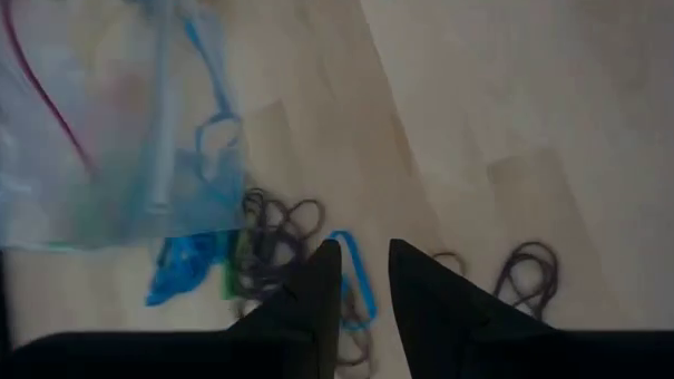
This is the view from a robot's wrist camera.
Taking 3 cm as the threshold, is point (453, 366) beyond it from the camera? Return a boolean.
True
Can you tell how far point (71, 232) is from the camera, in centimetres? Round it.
31 cm.
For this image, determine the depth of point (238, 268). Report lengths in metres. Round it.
0.30 m.
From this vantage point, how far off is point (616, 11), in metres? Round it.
0.22 m.
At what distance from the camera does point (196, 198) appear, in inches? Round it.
12 in.
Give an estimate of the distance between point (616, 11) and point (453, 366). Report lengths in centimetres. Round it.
26 cm.
